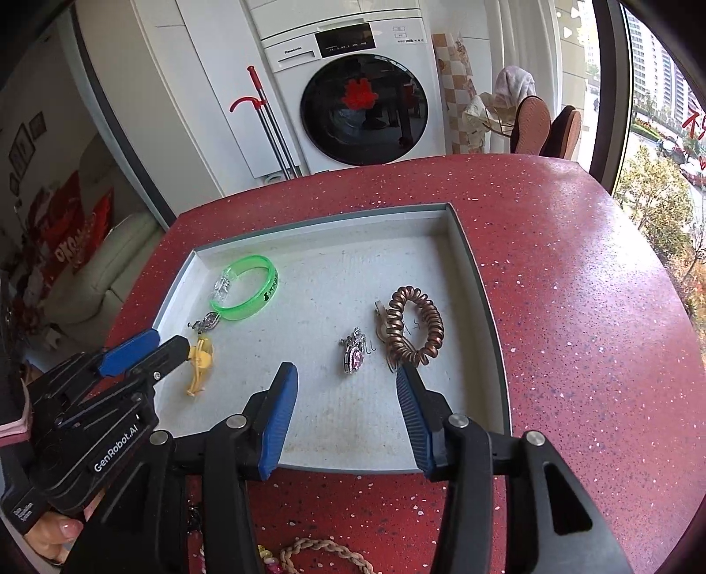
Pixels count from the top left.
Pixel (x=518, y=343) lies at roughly 17 cm from the camera.
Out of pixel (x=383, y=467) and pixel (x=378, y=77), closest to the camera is pixel (x=383, y=467).
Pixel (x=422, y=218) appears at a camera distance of 24 cm.
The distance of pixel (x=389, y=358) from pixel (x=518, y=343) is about 10 cm.
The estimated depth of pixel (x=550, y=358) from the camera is 15 cm.
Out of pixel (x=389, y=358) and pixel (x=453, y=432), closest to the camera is pixel (x=453, y=432).
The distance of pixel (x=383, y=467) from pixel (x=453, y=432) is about 9 cm.
